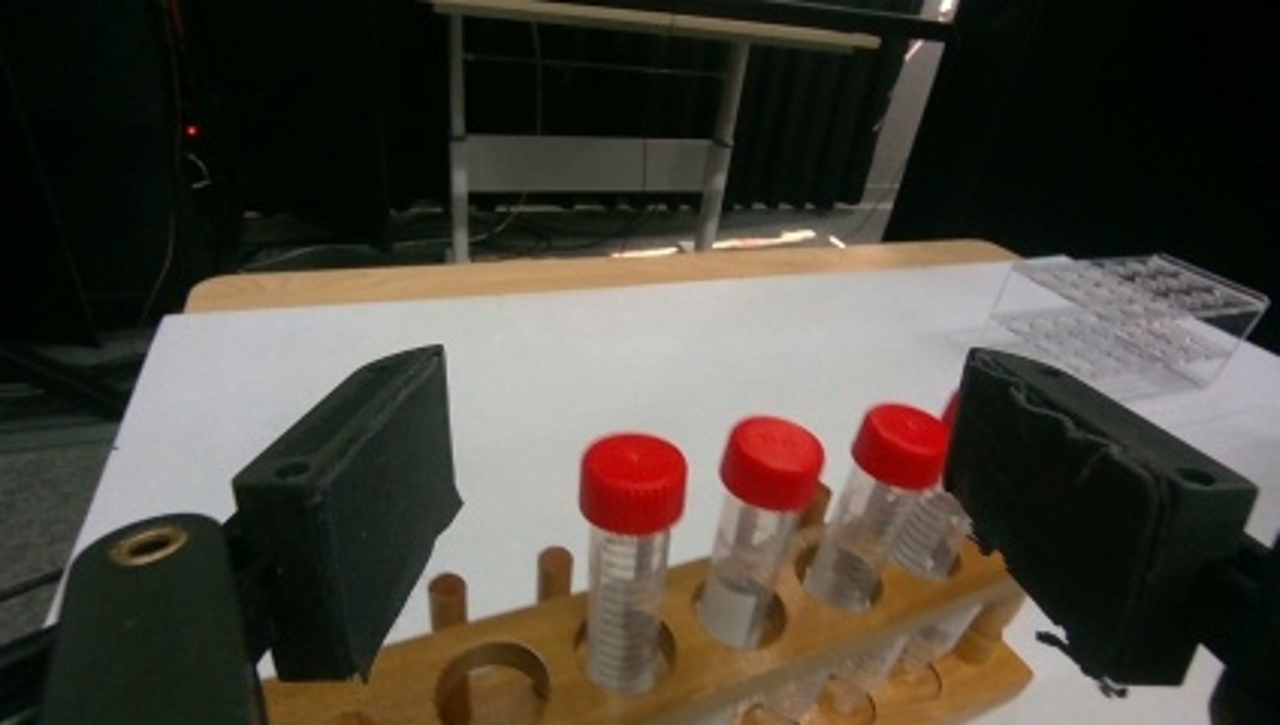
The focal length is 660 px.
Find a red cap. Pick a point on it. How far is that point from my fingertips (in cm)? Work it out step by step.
Where the fingertips would meet: pixel (696, 407), depth ≈ 11.4 cm
Red cap: pixel (771, 463), depth ≈ 13.3 cm
Forward = object depth − fingertip depth = 13.3 − 11.4 = 1.9 cm
Right of the fingertips ≈ 1.7 cm
Down from the fingertips ≈ 1.3 cm
Straight-line distance = √(forward² + right² + down²) = √(1.9² + 1.7² + 1.3²) = 2.9 cm
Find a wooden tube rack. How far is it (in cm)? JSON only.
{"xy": [490, 672], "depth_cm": 14.7}
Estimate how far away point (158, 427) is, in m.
0.310
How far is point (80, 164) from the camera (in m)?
1.100
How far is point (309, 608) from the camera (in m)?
0.067
